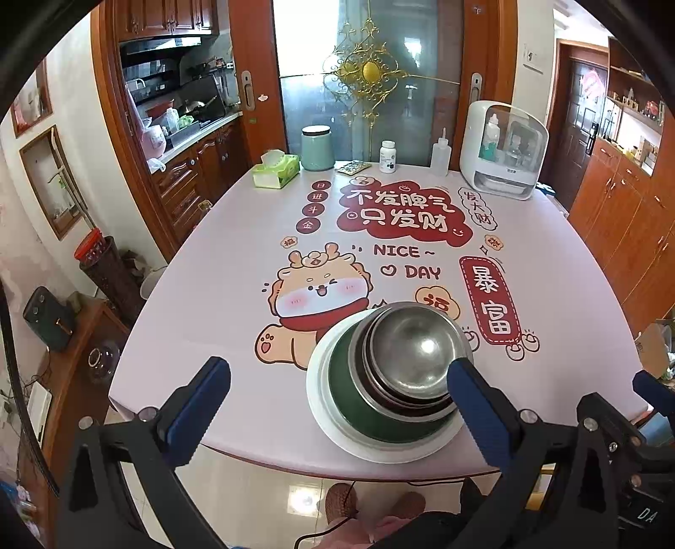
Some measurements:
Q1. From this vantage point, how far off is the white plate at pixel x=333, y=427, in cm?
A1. ~28 cm.

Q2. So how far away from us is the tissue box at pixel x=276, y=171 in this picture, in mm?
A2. ~678 mm.

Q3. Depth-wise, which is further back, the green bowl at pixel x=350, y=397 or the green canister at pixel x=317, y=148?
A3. The green canister.

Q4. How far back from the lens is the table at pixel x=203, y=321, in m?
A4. ~0.41 m.

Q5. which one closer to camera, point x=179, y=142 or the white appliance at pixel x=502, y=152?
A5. The white appliance at pixel x=502, y=152.

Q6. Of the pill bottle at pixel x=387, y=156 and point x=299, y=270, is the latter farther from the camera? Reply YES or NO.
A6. NO.

